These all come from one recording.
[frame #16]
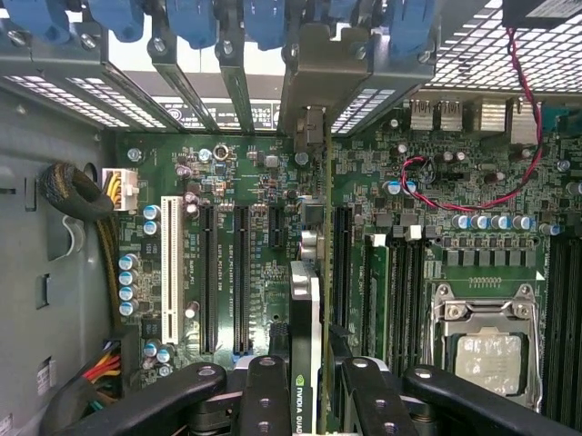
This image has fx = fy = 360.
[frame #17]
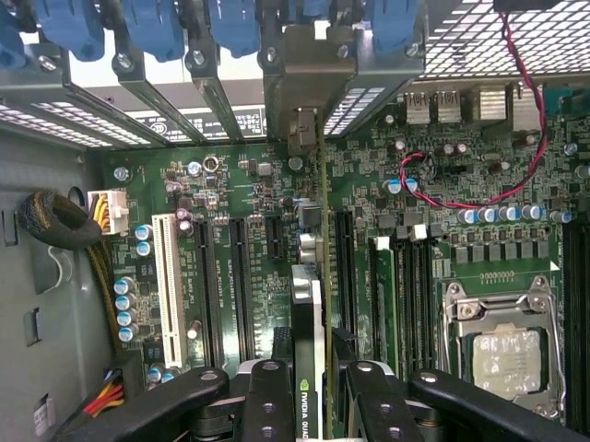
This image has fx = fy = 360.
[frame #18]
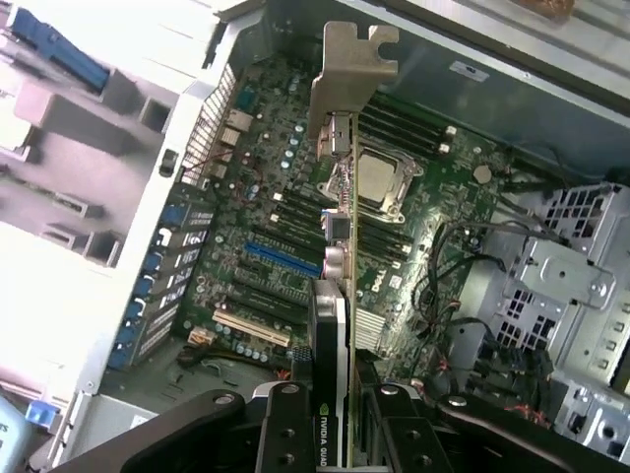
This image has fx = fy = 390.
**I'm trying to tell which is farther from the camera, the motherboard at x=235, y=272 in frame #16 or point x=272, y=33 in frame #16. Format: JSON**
{"result": "motherboard at x=235, y=272 in frame #16"}

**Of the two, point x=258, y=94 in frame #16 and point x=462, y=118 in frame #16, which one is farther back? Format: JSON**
{"result": "point x=462, y=118 in frame #16"}

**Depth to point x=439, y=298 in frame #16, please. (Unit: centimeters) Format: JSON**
{"result_cm": 22.7}

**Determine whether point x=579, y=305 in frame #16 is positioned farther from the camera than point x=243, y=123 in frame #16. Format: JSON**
{"result": true}

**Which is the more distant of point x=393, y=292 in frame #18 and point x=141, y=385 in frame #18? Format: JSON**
{"result": "point x=393, y=292 in frame #18"}

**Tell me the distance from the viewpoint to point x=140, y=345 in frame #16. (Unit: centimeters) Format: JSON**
{"result_cm": 21.5}

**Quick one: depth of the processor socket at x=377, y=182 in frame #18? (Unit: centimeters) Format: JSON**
{"result_cm": 41.7}

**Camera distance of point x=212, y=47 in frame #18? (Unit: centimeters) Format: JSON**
{"result_cm": 28.1}

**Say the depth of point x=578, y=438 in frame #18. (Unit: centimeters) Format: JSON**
{"result_cm": 34.6}

